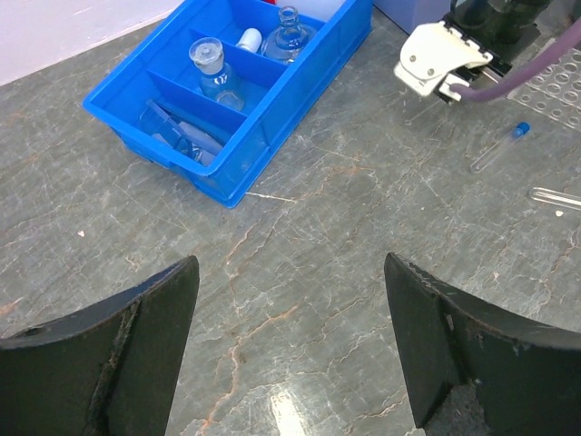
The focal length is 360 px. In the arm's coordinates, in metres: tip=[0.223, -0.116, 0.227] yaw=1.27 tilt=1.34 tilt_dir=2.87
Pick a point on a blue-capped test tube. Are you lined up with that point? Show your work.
Blue-capped test tube: at (523, 127)
Going straight down, the gripper lands at: (324, 337)
Gap right in the image: about 0.234 m
Gap up in the image: about 0.219 m
Image right, in the arm's axes = (cos(yaw), sin(yaw)) = (cos(1.27), sin(1.27)) = (0.296, 0.955)
Image up, in the arm's axes = (-sin(yaw), cos(yaw)) = (-0.955, 0.296)
Move = gap right * image right + gap up * image up = 0.234 * (0.296, 0.955) + 0.219 * (-0.955, 0.296) = (-0.140, 0.288) m
New position = tip + move = (0.223, -0.116) + (-0.140, 0.288) = (0.083, 0.172) m
Length of the move = sqrt((-0.140)^2 + 0.288^2) = 0.320 m
Lined up (within 0.02 m)? 0.320 >= 0.02, so no
